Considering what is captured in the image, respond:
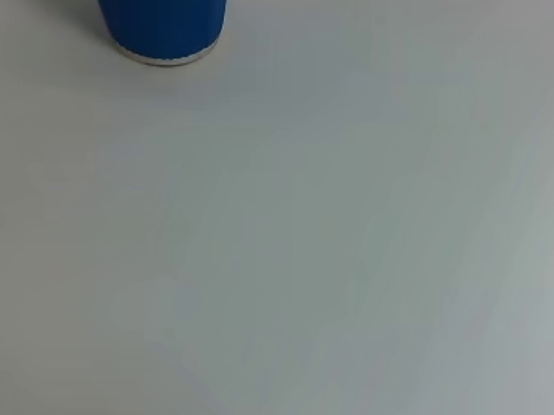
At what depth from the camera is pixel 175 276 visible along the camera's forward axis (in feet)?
1.048

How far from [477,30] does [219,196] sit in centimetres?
14.5

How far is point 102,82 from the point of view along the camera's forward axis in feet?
1.218

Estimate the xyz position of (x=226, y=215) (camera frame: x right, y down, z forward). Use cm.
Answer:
(-1.8, 0.3, 33.6)

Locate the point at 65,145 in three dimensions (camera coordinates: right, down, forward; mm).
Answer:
(-77, -22, 351)

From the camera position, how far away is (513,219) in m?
0.344

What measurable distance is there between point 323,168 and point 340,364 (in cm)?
8.2

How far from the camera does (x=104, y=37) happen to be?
1.267ft

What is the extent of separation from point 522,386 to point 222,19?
0.616 ft

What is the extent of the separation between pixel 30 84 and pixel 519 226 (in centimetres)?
19.2

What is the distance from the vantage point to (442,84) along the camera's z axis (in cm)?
38.4

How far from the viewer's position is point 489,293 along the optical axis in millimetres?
322

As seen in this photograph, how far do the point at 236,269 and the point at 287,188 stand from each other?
40mm

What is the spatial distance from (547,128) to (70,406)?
211 millimetres

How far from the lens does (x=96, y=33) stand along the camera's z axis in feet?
1.271

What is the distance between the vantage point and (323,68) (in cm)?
38.5

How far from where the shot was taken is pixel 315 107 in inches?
14.63

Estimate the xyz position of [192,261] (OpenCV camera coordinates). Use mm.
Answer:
(-29, 18, 324)
